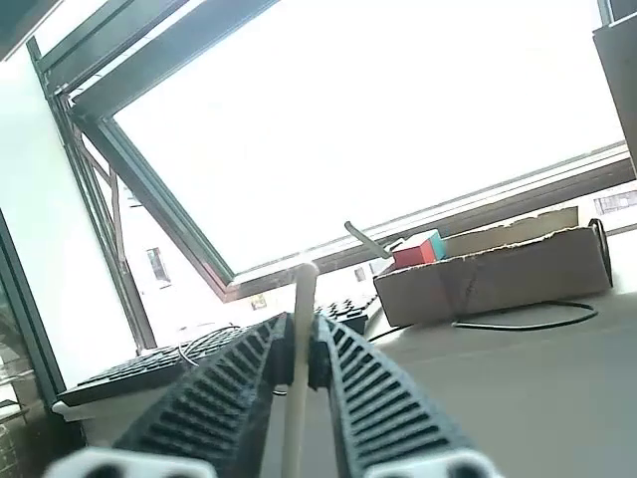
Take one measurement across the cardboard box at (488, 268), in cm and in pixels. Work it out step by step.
Real span ≈ 18.3 cm
Opposite edges: (378, 291), (605, 245)
Apparent span = √((605 − 378)² + (291 − 245)²) = 232 px
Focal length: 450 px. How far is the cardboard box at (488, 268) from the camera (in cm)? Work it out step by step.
Distance from the camera = focal length × real span / apparent span = 450 × 18.3 / 232 = 35.5 cm
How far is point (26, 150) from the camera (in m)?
0.73
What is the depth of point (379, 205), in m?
0.82
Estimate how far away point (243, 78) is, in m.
0.75
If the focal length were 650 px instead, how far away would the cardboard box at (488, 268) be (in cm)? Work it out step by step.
Distance from the camera = focal length × real span / apparent span = 650 × 18.3 / 232 = 51.3 cm
